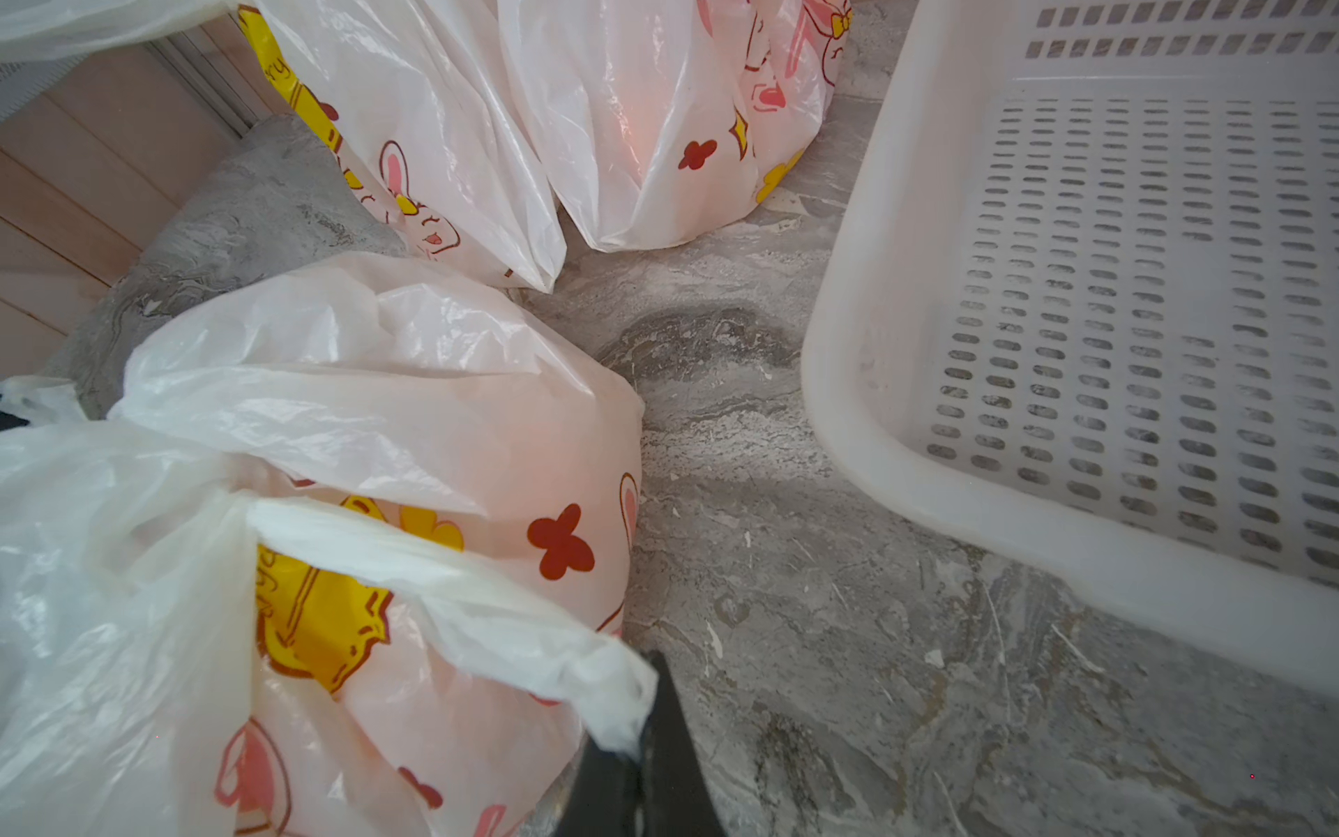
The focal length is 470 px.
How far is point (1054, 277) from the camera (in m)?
0.23
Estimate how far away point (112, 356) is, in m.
0.45
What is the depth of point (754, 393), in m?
0.24
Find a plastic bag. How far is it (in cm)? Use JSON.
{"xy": [671, 97], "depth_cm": 21.6}
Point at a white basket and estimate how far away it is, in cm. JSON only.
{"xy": [1071, 344], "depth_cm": 21.1}
